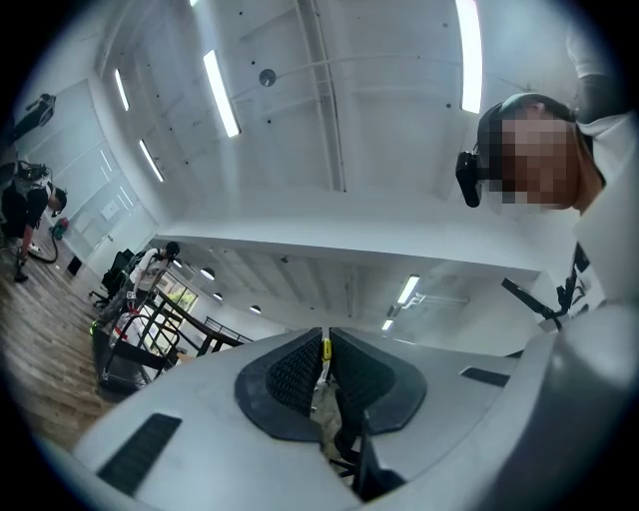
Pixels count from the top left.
Q: Estimate the camera's range to pixel (x=281, y=127).
A: I'd estimate 1.9 meters.
Q: Is pixel (x=402, y=181) farther from the camera than pixel (x=218, y=285)? Reply YES or NO.
A: NO
Q: depth from camera for pixel (x=280, y=307)
A: Close to 7.2 meters.
Q: How far do you reckon pixel (x=218, y=285) is from pixel (x=259, y=250)?
A: Estimated: 7.1 meters.
Q: What depth would a depth sensor at the camera report for pixel (x=259, y=250)?
A: Pixel (x=259, y=250) sits about 2.0 meters away.
